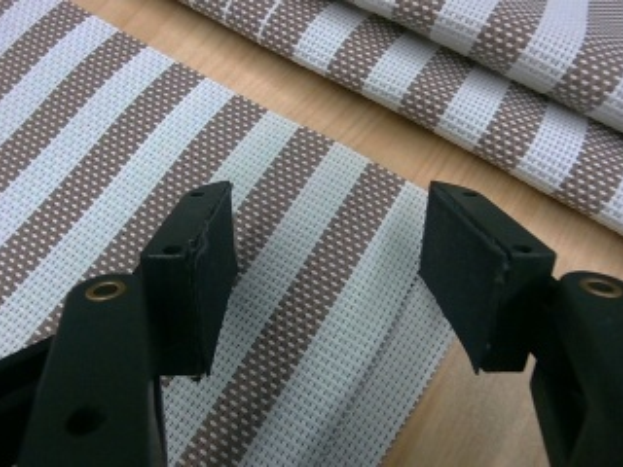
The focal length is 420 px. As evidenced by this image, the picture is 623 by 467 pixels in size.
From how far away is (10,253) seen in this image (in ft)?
0.347

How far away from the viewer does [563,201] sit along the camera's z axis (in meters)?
0.114

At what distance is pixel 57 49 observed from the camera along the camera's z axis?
0.125 m

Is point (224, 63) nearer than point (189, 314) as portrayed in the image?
No

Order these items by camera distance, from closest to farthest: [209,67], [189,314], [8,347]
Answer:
[189,314] → [8,347] → [209,67]

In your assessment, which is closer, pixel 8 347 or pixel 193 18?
pixel 8 347

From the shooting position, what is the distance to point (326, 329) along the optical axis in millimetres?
105

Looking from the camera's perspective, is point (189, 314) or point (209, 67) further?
point (209, 67)

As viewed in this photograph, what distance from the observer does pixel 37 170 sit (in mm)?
113

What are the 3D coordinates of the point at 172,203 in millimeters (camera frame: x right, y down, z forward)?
(-38, -8, 114)

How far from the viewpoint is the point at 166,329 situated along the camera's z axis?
0.232 feet

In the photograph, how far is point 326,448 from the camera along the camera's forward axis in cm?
9.6

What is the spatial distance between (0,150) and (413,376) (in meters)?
0.125

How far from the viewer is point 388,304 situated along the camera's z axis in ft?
0.356

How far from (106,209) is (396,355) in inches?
3.34

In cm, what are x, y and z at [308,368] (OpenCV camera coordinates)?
(-0.1, 3.3, 10.2)

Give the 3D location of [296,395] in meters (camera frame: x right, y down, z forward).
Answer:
(-0.003, 0.038, 0.100)

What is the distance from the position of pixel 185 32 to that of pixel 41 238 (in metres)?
0.077

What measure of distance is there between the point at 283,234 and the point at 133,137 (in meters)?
0.052

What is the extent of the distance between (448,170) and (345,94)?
0.039 m

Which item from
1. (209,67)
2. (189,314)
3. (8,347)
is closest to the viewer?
(189,314)

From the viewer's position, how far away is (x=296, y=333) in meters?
0.105
